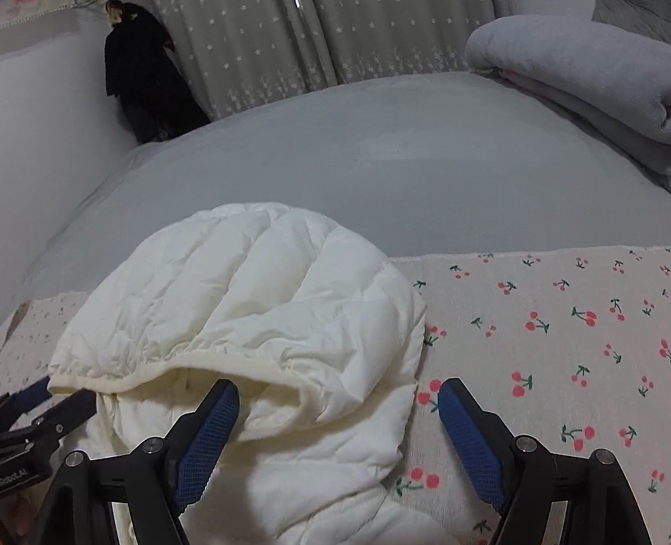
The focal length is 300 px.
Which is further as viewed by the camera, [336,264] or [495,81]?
[495,81]

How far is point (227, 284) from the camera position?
0.127 metres

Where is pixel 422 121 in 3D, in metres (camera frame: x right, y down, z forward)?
(0.126, -0.224, 0.396)

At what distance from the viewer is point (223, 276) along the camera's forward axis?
128 millimetres

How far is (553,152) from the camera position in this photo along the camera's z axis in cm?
27.1

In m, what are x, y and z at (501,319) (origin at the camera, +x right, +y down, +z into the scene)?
(0.087, 0.023, 0.142)

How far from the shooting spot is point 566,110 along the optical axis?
381 millimetres

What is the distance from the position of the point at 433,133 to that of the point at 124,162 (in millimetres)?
1033

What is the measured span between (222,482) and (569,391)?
0.158 meters

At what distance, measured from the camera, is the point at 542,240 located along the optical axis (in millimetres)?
176

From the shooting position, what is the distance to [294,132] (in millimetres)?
477

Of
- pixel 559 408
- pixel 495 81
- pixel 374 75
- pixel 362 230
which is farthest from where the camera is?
pixel 374 75

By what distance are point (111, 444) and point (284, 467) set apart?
0.332 feet

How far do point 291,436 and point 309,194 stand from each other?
23.1 centimetres

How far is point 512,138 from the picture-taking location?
31.1cm

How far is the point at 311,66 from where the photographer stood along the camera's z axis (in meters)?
1.377

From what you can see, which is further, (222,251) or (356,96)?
(356,96)

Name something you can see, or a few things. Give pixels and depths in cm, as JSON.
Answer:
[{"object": "dark hanging garment", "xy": [145, 78], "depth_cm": 111.8}]
